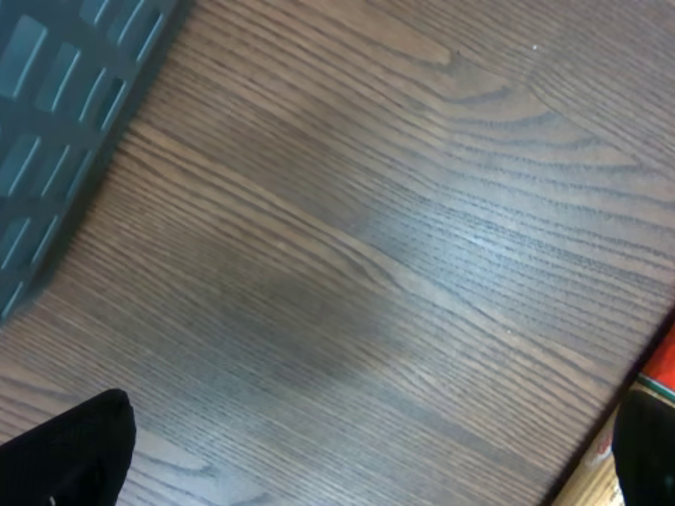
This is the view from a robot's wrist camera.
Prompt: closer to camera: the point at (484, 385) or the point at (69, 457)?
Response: The point at (69, 457).

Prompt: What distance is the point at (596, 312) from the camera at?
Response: 269 millimetres.

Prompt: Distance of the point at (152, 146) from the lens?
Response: 272 millimetres.

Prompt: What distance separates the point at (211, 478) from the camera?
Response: 281 millimetres.

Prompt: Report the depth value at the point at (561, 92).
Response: 263 millimetres.

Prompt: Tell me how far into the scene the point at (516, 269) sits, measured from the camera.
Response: 269 millimetres.

